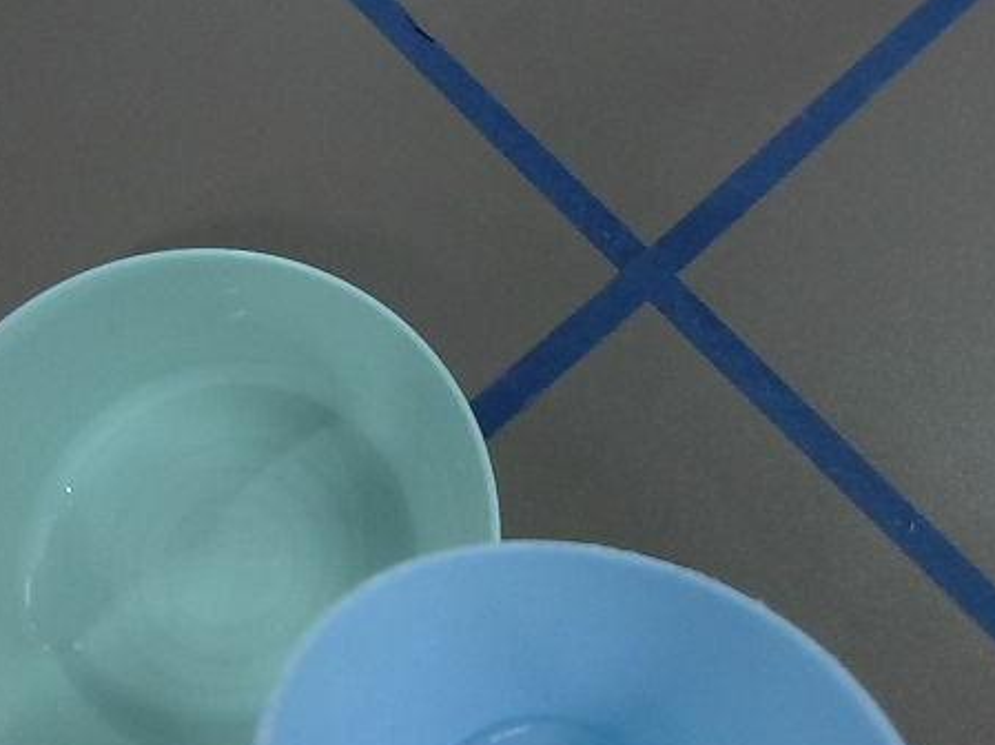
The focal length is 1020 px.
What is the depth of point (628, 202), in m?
0.27
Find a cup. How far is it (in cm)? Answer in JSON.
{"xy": [515, 712], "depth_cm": 16.5}
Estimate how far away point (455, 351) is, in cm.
25.7
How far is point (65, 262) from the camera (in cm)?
26.3
